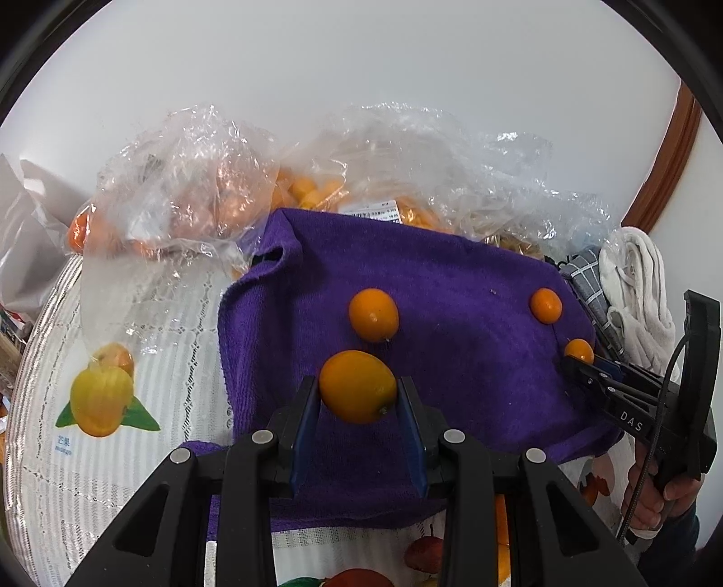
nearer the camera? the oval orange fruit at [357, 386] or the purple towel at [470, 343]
The oval orange fruit, by the look of it.
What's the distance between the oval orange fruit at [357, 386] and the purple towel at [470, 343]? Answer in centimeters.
Roughly 13.5 cm.
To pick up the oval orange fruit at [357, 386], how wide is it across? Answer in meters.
About 0.033 m.
